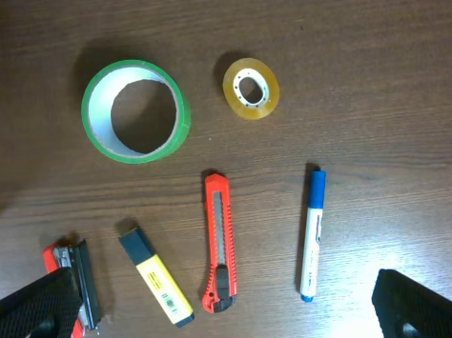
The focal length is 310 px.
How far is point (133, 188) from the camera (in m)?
0.325
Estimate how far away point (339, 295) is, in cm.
33.6
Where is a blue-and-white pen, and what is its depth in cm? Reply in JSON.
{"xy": [318, 175], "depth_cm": 31.1}
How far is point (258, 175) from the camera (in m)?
0.323
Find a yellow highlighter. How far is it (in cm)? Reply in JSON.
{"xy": [166, 290], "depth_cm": 32.0}
